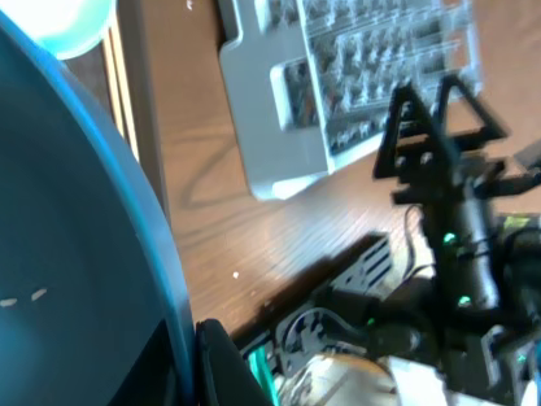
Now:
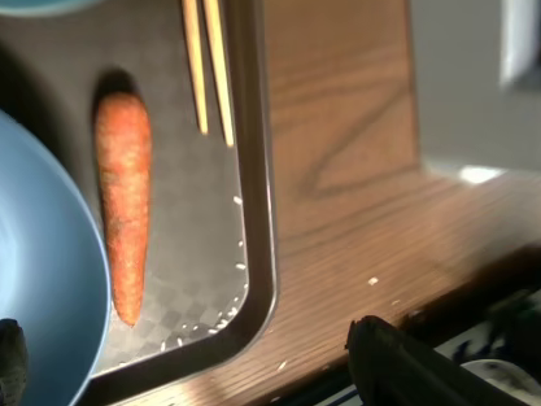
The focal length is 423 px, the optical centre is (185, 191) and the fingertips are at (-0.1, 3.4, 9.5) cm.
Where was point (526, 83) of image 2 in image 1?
[290, 128]
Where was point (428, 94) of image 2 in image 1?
[245, 141]
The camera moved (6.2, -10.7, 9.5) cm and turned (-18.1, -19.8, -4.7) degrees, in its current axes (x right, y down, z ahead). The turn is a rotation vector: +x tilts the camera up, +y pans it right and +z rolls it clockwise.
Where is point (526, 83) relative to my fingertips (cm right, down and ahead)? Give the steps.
Match in image 1: (290, 128)
Lens distortion: small
With the camera's turn undone = (290, 128) rotated by (18.1, 19.8, 4.7) degrees = (507, -29)
Disparity in y = -29 - 83 = -112 px
Pixels from centre = -29 - 191 = -220 px
Depth = (focal length · move down - pixels from centre · move ahead) / disparity = (423 · (-10.7) - (-220) · 9.5) / (-112) = (-4526.1 - (-2090)) / (-112) = -2436.1 / (-112) = 21.8 cm
Right of the camera ≈ 17.8 cm
Down from the camera ≈ -5.7 cm
Offset = (right, down, depth) - fingertips = (17.8, -5.7, 21.8) - (-0.1, 3.4, 9.5) = (17.9, -9.1, 12.3) cm
Between the fingers? no
